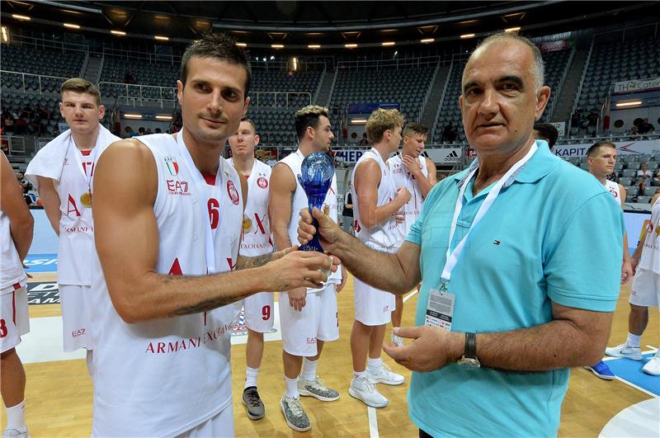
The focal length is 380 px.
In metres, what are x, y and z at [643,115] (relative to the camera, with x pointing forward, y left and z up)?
(16.41, -13.60, 4.50)

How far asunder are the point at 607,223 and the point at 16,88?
21472 millimetres

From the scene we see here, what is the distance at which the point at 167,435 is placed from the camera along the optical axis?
4.31 feet

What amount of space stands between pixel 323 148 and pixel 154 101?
15.1 m

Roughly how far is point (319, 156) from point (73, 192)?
6.81ft

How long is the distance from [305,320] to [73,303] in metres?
1.65

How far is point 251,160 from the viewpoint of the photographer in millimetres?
3461

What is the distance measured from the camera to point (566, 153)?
10945 millimetres

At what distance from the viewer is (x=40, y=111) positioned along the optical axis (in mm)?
14953

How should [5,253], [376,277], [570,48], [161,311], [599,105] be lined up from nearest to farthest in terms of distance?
1. [161,311]
2. [376,277]
3. [5,253]
4. [599,105]
5. [570,48]

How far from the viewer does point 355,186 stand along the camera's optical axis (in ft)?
10.2

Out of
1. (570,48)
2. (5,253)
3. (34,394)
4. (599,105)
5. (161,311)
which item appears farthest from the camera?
(570,48)

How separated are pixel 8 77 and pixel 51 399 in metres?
19.6

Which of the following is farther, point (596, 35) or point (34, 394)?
point (596, 35)

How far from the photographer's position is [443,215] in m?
1.37

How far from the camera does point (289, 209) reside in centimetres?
272

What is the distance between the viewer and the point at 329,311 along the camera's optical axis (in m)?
2.90

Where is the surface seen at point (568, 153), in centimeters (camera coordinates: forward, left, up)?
(1103, -696, 190)

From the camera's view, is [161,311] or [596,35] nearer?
[161,311]

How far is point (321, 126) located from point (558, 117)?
18.6 meters

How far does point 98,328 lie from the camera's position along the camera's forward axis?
1.37 meters

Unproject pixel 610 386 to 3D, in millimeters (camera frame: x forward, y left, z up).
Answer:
(3314, -2458, -1465)

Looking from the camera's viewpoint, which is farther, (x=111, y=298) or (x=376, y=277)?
(x=376, y=277)
